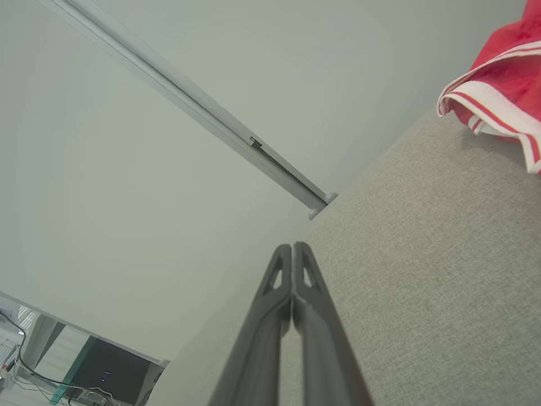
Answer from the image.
[request] Where along the depth axis is pixel (245, 298), counting from the camera?
[a] 9.2 inches
[b] 13.5 inches
[c] 6.3 inches
[d] 19.6 inches
[reply] [d] 19.6 inches
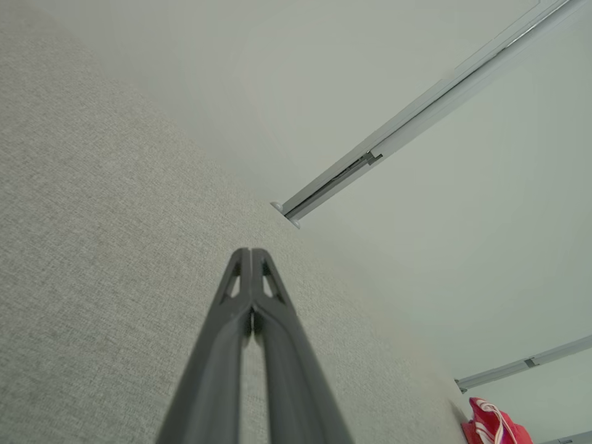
[request] Where along the depth axis is pixel (575, 271), counting from the camera?
[a] 19.4 inches
[b] 36.7 inches
[reply] [b] 36.7 inches
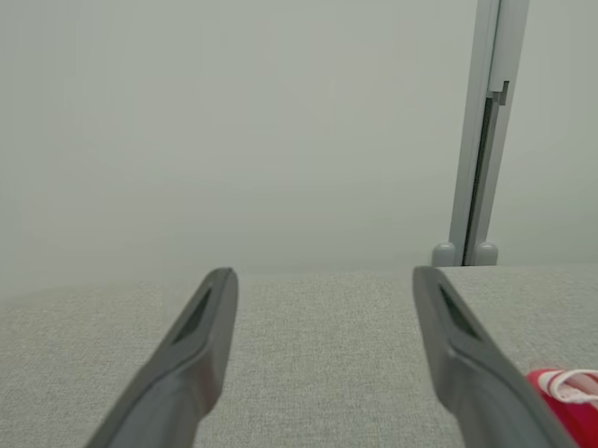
[request] Where along the depth axis is pixel (548, 110), counting from the camera?
[a] 12.1 inches
[b] 25.6 inches
[c] 8.3 inches
[d] 17.6 inches
[reply] [b] 25.6 inches
